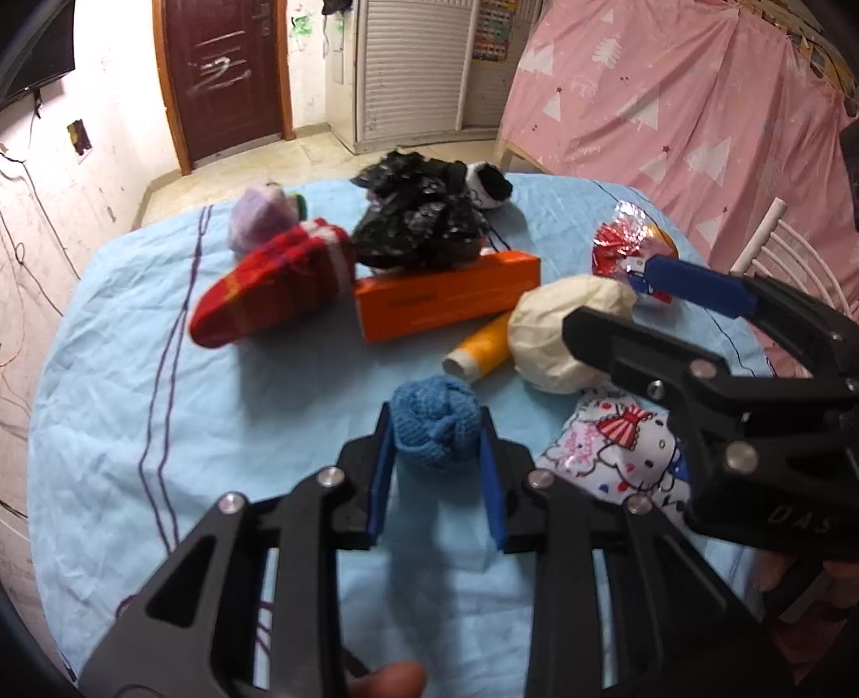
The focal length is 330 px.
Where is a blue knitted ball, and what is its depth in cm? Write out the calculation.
Pixel: (434, 413)
Opposite edges: (431, 377), (442, 469)
Span in pixels = √((442 − 431)² + (469 − 377)²) = 93 px
Physical span ≈ 3.1 cm
Distance from the camera = focal length × physical span / span in pixels = 330 × 3.1 / 93 = 11.0 cm
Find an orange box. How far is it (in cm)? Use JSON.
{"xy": [398, 304], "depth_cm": 13.8}
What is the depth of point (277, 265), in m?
0.115
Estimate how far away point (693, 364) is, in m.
0.063
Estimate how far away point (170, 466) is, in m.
0.102
